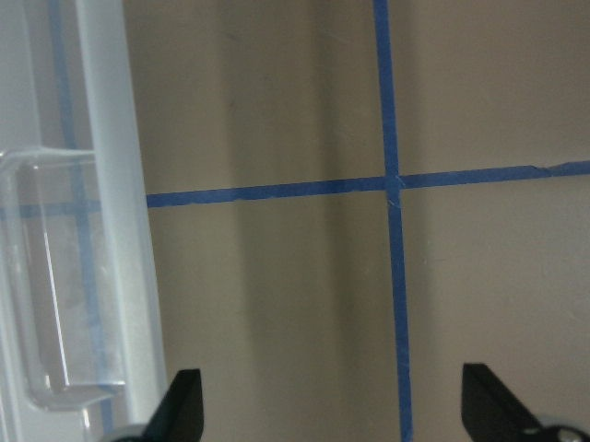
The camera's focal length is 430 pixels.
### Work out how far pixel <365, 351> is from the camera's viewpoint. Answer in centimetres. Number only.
33.0

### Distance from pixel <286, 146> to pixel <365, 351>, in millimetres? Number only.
168

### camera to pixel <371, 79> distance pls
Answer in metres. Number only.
0.309

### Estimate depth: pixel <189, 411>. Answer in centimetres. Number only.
12.9

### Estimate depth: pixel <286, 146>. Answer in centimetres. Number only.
31.6

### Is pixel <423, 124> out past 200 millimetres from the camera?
Yes

